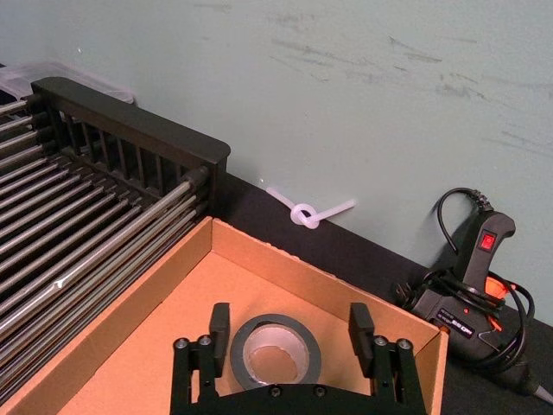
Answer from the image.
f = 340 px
**Question:** Which is closer to the camera if you compare the point at (171,261) and the point at (213,41)?
**Answer:** the point at (171,261)

**Question:** Can you tell how far the point at (130,215) is from the camera?
**Answer:** 32.4 centimetres

**Question:** Checking: how far is the point at (293,292) from my camera right now?
**Answer:** 29.2 centimetres

**Question:** Along the viewing direction, how far away is the point at (375,213)?
**Answer:** 33.8 centimetres

**Question:** How far does the point at (333,200) lie from the point of view of this shot?
**Answer:** 35.6 centimetres

**Question:** please estimate depth for the point at (232,253)
**Answer:** 30.4 centimetres

**Question:** Estimate the real-world distance between the point at (333,200) and the point at (171,261).
**Answer:** 17.7 centimetres

